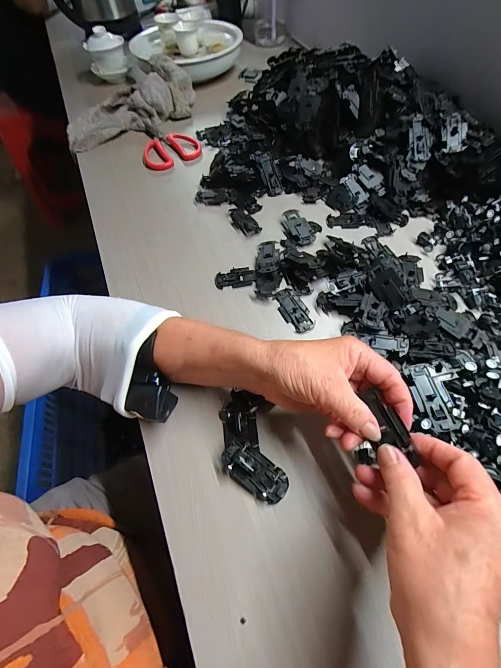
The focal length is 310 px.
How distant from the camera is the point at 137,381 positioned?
0.29 m

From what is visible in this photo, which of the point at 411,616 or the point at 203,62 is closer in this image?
the point at 411,616

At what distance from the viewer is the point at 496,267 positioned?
0.36 metres

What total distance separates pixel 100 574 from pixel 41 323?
0.23 meters

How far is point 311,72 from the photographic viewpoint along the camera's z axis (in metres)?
0.47

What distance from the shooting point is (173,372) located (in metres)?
0.29

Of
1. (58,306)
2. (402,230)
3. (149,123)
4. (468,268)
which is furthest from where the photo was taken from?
(149,123)

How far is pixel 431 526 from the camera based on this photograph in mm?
177

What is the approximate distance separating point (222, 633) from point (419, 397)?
0.26 meters

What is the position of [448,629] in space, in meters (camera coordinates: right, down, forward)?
(0.094, 0.140, 0.146)

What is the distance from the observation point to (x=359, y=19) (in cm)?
95.6

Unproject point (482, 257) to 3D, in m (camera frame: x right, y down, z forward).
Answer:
(0.281, -0.093, 0.373)

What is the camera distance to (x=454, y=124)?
1.352 feet

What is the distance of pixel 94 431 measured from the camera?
91.2cm

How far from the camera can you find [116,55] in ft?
2.19

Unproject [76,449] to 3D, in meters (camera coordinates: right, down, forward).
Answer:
(-0.496, 0.330, 0.876)

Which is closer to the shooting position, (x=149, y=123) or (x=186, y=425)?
(x=186, y=425)

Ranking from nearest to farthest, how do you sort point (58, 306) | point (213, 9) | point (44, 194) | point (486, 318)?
1. point (58, 306)
2. point (486, 318)
3. point (213, 9)
4. point (44, 194)

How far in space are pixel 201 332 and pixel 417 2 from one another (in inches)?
53.38

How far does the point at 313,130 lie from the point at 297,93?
6.1cm

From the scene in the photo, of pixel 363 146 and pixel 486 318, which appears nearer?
pixel 486 318

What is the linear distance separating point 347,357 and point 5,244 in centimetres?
196.7

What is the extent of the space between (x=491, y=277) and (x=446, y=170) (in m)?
0.17
